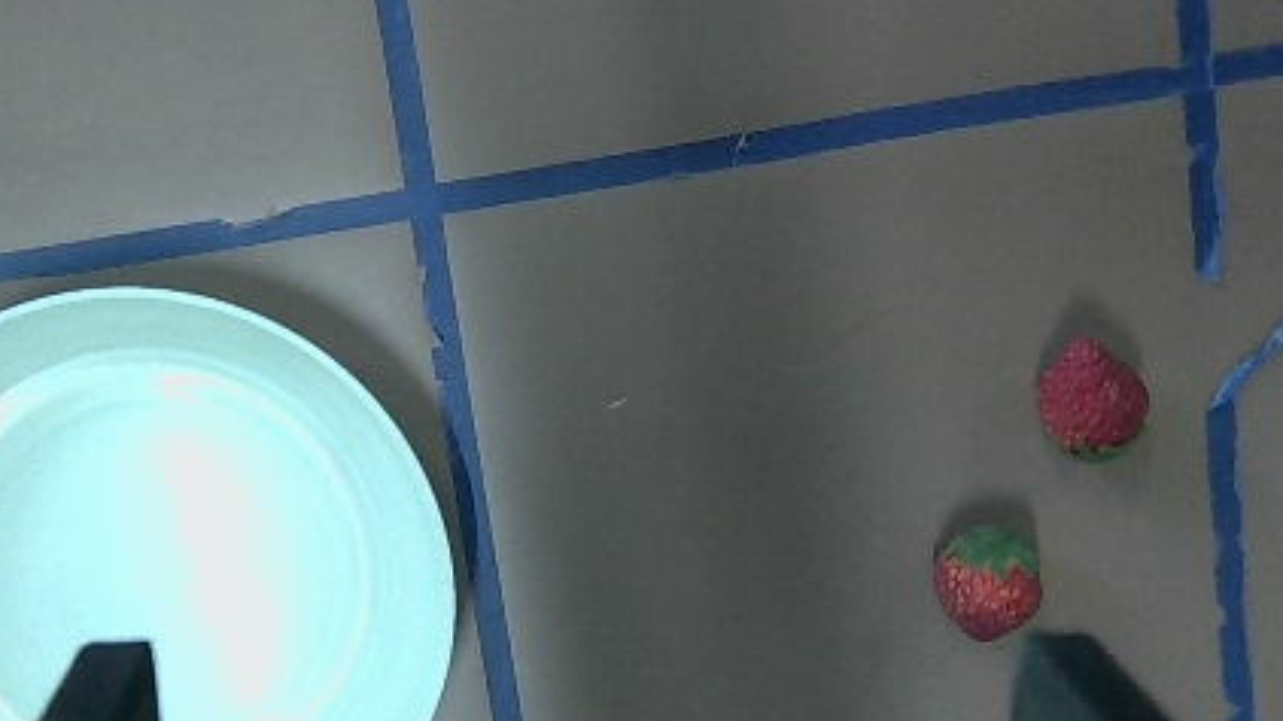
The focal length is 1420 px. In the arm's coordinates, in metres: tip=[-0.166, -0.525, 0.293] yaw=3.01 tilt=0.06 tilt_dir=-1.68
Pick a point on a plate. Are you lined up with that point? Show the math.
Plate: pixel (114, 460)
Going straight down, the gripper lands at: (540, 319)
Error right in the picture ≈ -0.137 m
Error up in the picture ≈ -0.043 m
Picture right, in the arm's axes = (cos(yaw), sin(yaw)) = (cos(3.01), sin(3.01)) = (-0.991, 0.131)
Picture up, in the arm's axes = (-sin(yaw), cos(yaw)) = (-0.131, -0.991)
Move = error right * picture right + error up * picture up = -0.137 * (-0.991, 0.131) + (-0.043) * (-0.131, -0.991) = (0.141, 0.025) m
Goal = tip + move = (-0.166, -0.525) + (0.141, 0.025) = (-0.025, -0.500) m
Distance to move = sqrt(0.141^2 + 0.025^2) = 0.143 m
Lined up (within 0.02 m)? 0.143 >= 0.02, so no
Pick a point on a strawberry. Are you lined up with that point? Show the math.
Strawberry: pixel (986, 567)
Going straight down, the gripper lands at: (540, 319)
Error right in the picture ≈ 0.136 m
Error up in the picture ≈ -0.076 m
Picture right, in the arm's axes = (cos(yaw), sin(yaw)) = (cos(3.01), sin(3.01)) = (-0.991, 0.131)
Picture up, in the arm's axes = (-sin(yaw), cos(yaw)) = (-0.131, -0.991)
Move = error right * picture right + error up * picture up = 0.136 * (-0.991, 0.131) + (-0.076) * (-0.131, -0.991) = (-0.125, 0.093) m
Goal = tip + move = (-0.166, -0.525) + (-0.125, 0.093) = (-0.291, -0.432) m
Distance to move = sqrt((-0.125)^2 + 0.093^2) = 0.156 m
Lined up (within 0.02 m)? 0.156 >= 0.02, so no
